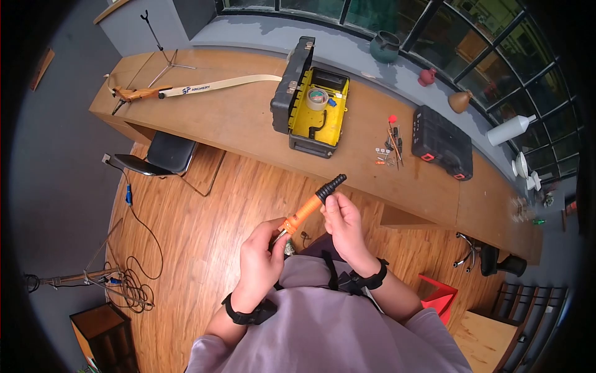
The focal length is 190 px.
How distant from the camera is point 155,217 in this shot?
4.463 feet

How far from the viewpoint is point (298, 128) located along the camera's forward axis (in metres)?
0.77

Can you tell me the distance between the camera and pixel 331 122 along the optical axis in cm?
77.5

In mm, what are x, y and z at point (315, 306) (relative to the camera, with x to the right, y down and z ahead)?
(29, 218, 315)

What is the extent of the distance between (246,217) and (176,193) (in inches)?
27.15

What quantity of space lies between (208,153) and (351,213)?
4.957ft

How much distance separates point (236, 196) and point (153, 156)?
0.73 metres

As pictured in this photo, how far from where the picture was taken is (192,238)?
4.526 ft

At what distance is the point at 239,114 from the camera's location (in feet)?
2.43

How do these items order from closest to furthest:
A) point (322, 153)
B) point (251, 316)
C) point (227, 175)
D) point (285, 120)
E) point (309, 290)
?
point (251, 316) → point (309, 290) → point (285, 120) → point (322, 153) → point (227, 175)

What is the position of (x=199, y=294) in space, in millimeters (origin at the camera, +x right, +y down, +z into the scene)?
(-858, 872, 1285)

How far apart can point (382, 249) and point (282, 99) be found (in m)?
1.54

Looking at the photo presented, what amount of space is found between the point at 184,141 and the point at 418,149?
4.441 ft

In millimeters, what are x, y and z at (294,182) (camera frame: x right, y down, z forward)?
(-48, -68, 1528)

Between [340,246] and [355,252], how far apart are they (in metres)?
0.03

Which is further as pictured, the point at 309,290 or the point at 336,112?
the point at 336,112

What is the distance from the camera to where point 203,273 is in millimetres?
1341

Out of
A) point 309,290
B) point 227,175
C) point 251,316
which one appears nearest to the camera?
point 251,316

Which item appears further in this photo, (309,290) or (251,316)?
(309,290)

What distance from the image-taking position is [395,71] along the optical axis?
0.76m

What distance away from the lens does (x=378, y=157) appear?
77.0 cm

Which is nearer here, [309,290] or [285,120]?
[309,290]

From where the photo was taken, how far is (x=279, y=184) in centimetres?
150.9
